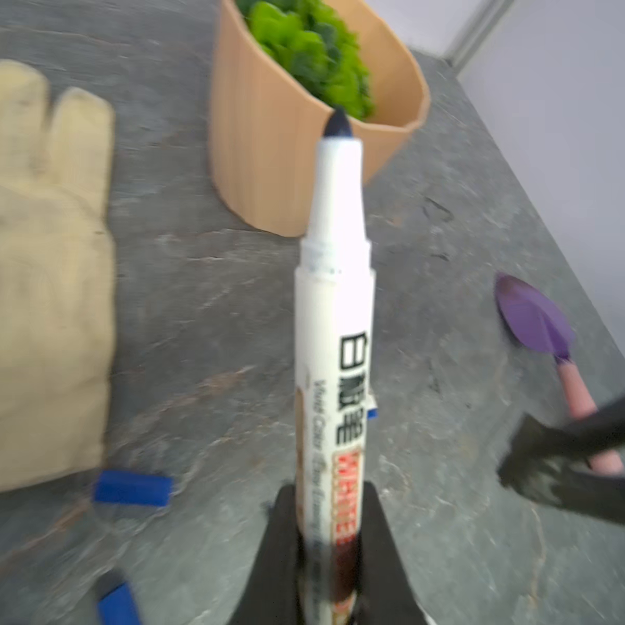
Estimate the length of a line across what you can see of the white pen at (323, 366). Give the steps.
Actual size ≈ 1.3 cm
Edge pixels: (295, 366), (369, 367)
Size in pixels = √((369 − 295)² + (367 − 366)²) = 74 px
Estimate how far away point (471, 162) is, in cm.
50.1
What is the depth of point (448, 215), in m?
0.418
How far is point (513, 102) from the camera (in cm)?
58.6
